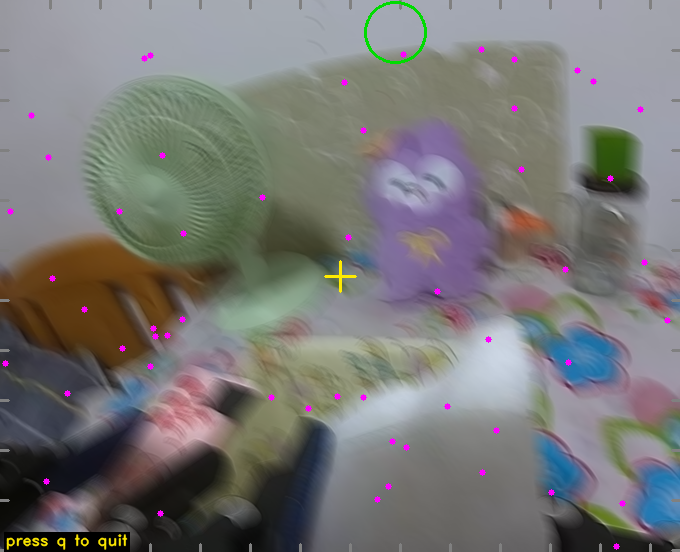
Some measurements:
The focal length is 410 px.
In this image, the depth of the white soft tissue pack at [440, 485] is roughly 71 mm.
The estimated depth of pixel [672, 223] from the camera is 437 mm.
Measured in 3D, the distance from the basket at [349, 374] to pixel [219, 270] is 476 mm.
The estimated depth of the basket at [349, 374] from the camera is 282 mm.
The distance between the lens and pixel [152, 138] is 355 mm.
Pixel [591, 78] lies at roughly 392 mm from the camera.
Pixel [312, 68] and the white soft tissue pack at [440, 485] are 534 mm apart.
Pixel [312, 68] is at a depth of 494 mm.
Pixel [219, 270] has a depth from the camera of 696 mm.
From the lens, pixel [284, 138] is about 556 mm away.
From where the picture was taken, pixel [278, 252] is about 660 mm away.
